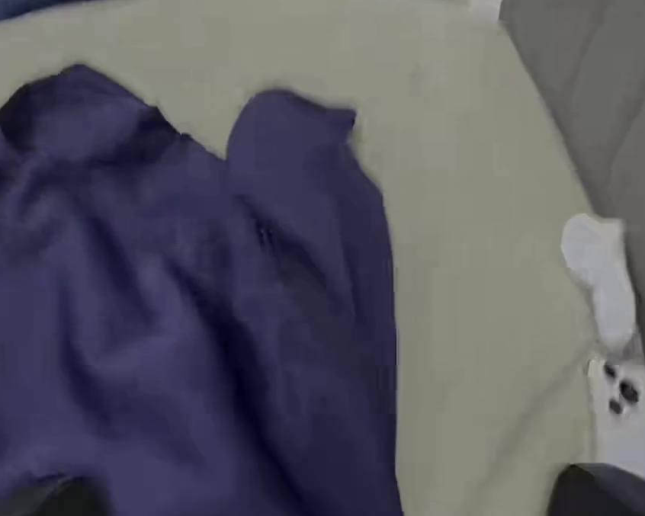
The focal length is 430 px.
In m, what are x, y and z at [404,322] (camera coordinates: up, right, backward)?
(-0.045, 0.058, -0.299)

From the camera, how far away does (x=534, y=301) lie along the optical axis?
12.71 inches

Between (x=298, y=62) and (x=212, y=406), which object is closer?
(x=212, y=406)

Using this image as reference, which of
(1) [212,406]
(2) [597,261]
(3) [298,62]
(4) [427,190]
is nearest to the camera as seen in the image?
(1) [212,406]

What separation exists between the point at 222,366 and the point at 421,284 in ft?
0.54

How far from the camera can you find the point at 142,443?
0.20m

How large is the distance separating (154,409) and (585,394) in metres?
0.29

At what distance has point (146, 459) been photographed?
0.637 feet

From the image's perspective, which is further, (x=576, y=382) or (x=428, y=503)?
(x=576, y=382)

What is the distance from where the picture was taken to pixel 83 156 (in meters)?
0.35

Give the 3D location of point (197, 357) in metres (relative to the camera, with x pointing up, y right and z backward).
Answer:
(-0.054, -0.069, -0.227)

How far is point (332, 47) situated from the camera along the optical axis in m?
0.58

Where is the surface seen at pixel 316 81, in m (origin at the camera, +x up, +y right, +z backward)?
(0.218, -0.007, -0.508)

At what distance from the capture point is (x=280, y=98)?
39.0cm

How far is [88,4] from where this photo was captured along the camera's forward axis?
0.68 metres

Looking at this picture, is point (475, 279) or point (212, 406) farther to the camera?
point (475, 279)

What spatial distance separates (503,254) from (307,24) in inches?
19.82

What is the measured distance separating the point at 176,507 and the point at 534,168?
1.519 feet

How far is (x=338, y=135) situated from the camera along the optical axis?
380 millimetres

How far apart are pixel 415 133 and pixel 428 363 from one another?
27.4 centimetres

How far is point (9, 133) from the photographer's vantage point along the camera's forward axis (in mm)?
356

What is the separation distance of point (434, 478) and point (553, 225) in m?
0.28

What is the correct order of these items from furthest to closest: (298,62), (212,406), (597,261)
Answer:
(298,62) > (597,261) > (212,406)
